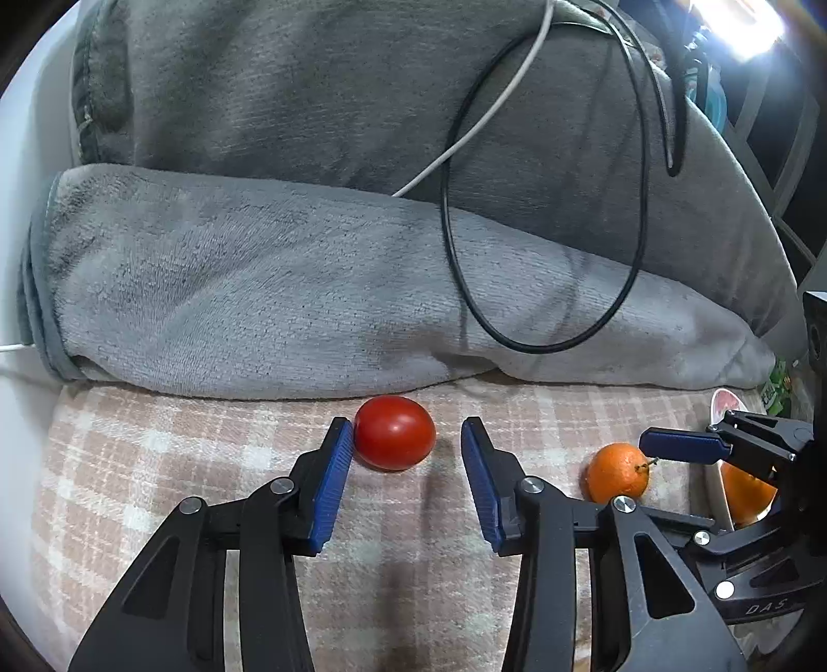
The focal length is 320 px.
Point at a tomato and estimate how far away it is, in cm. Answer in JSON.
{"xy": [395, 432], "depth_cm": 11.3}
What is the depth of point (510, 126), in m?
0.116
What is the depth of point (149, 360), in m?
0.105
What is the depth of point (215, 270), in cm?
11.3
